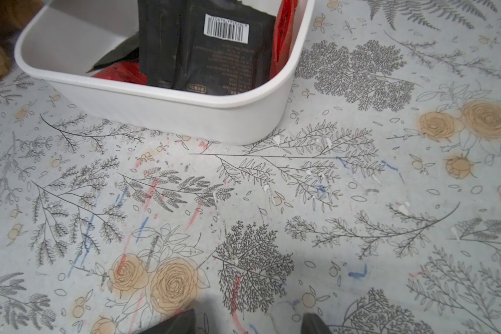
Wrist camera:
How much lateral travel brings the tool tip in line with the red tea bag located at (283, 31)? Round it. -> 1 inch right
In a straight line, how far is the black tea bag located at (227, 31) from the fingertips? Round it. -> 8 inches
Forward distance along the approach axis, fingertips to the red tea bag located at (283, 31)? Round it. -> 6 inches
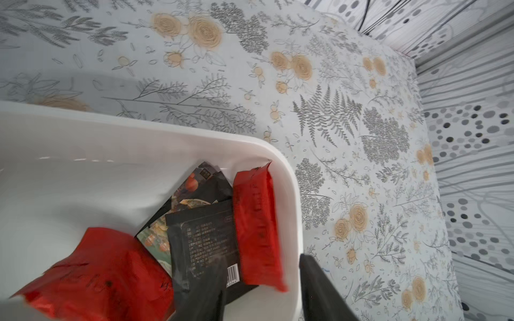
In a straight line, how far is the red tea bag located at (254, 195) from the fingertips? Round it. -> 3 inches
